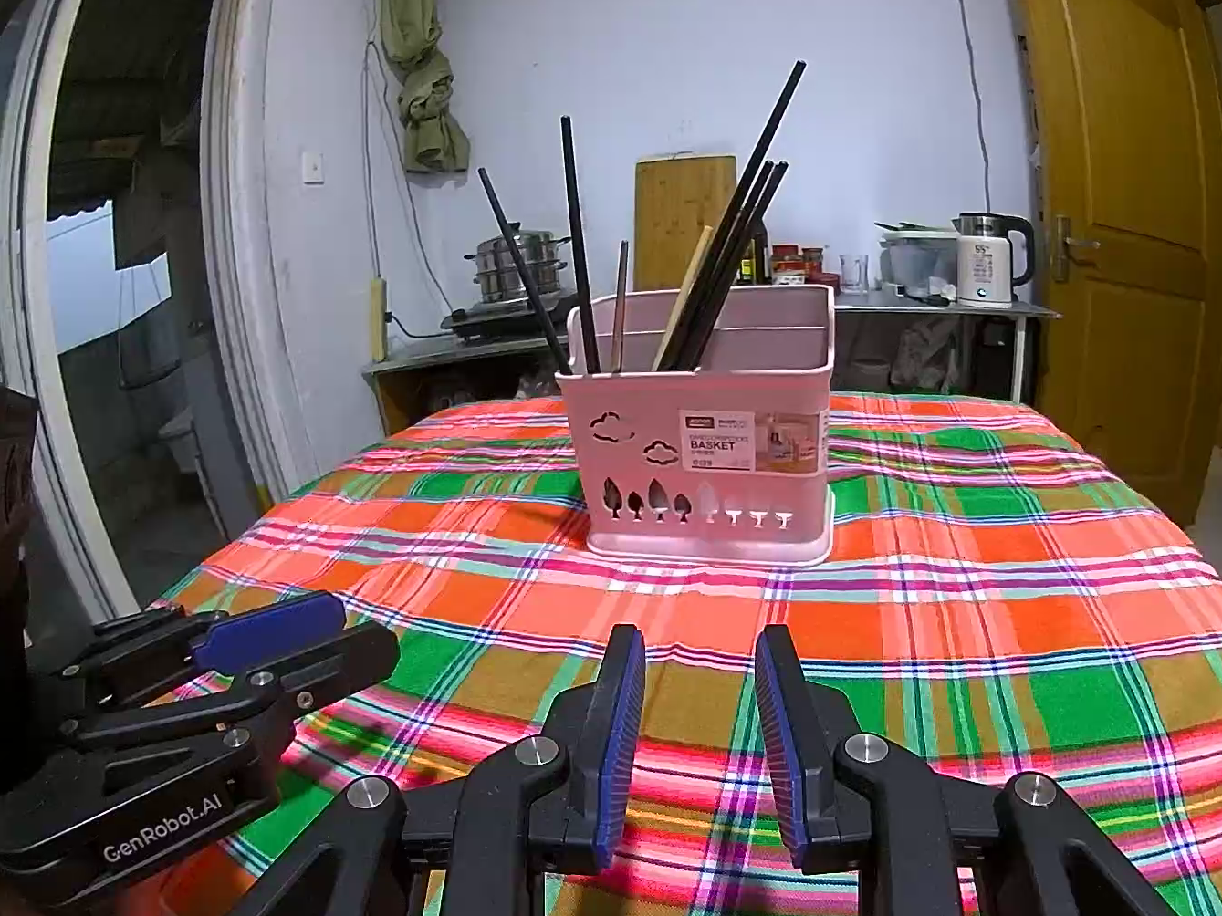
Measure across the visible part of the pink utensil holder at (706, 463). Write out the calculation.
Actual span ≈ 13.8 cm
Edge pixels: (569, 425), (826, 425)
Span in the image = 826 - 569 = 257 px
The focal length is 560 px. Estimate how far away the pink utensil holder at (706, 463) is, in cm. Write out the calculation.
Depth = focal length · actual span / span in the image = 560 · 13.8 / 257 = 30.1 cm
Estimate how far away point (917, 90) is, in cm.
129.8
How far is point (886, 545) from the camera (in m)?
0.308
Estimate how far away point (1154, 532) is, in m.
0.270
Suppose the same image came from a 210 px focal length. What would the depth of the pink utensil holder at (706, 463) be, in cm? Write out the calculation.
Depth = focal length · actual span / span in the image = 210 · 13.8 / 257 = 11.3 cm
